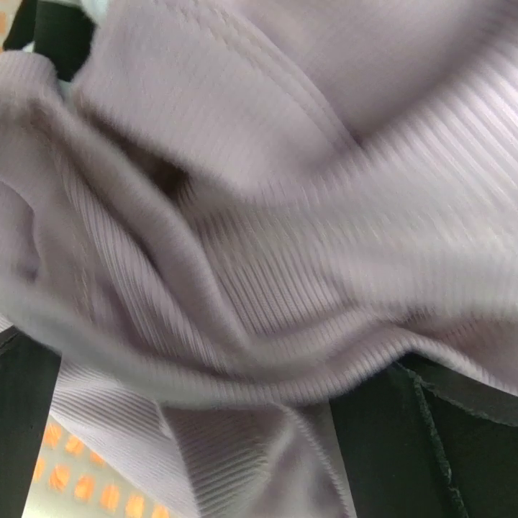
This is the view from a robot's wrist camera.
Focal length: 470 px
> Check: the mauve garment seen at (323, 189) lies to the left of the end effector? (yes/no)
no
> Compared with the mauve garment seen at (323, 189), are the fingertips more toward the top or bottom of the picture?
bottom
